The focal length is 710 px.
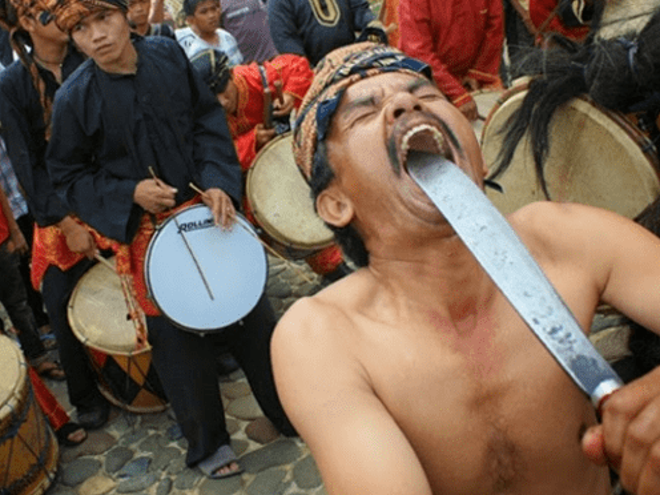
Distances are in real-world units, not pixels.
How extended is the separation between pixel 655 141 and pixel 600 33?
433 millimetres

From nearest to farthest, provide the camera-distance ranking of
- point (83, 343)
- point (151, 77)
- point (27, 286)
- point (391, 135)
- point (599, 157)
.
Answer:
point (391, 135) → point (599, 157) → point (151, 77) → point (83, 343) → point (27, 286)

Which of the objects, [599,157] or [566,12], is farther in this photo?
[566,12]

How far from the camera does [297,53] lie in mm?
5950

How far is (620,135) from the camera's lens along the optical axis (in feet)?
7.27

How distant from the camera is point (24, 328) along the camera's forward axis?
511 centimetres

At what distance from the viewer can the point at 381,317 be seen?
5.91ft

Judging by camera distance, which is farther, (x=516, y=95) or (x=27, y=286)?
(x=27, y=286)

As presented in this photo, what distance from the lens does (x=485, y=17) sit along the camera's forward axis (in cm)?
534

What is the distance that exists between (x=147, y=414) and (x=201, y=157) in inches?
73.0

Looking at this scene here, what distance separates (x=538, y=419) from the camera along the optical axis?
1.71 m

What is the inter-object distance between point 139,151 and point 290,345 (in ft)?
7.56

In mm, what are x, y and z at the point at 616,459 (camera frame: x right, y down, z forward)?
(423, 313, 1092)

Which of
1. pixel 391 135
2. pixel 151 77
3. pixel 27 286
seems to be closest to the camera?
pixel 391 135

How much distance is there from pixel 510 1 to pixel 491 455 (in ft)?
21.7

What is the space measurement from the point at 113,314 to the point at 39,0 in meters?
1.87

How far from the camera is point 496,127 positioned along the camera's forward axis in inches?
103

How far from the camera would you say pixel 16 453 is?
3759mm

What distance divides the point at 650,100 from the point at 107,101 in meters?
2.50

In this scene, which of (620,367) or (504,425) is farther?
(620,367)

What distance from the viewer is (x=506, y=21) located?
7.53 meters

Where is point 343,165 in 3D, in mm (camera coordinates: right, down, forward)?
(34, -206, 1792)

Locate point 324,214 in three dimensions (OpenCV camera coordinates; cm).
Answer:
(-2, -9, 189)
